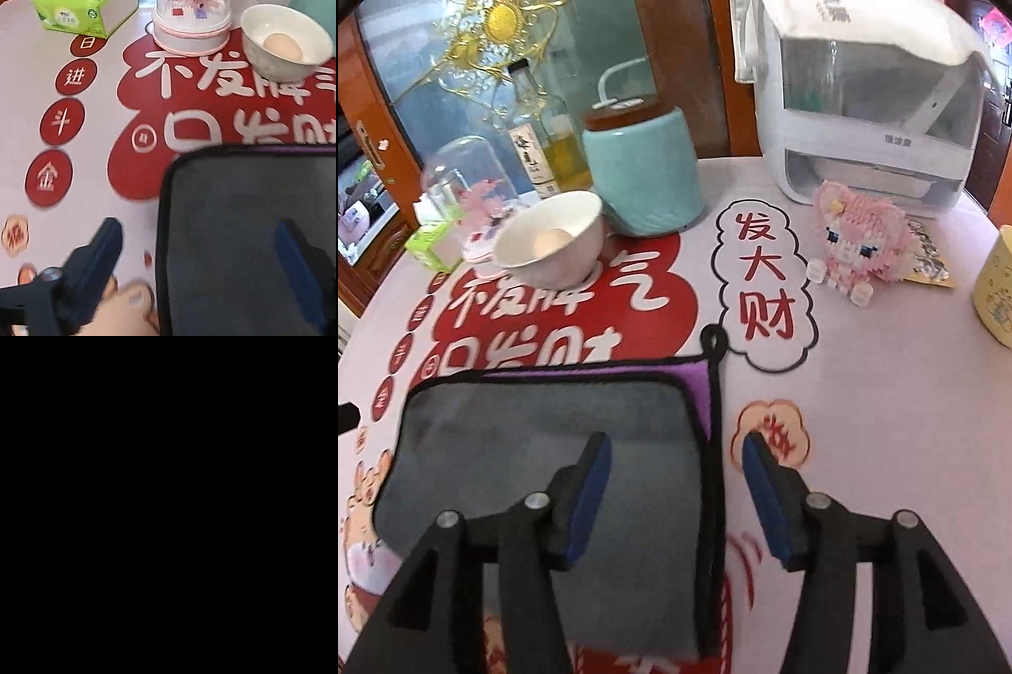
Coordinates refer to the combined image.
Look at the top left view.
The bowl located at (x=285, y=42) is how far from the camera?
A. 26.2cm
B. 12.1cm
A
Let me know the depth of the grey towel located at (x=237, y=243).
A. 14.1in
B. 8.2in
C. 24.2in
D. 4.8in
B
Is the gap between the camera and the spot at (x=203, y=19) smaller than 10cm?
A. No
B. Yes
A
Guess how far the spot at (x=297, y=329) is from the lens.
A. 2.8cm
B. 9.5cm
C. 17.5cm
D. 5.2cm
C
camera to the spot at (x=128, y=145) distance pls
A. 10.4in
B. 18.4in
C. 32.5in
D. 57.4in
A
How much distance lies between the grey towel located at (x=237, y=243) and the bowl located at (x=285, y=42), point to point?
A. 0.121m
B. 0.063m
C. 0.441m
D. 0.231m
D
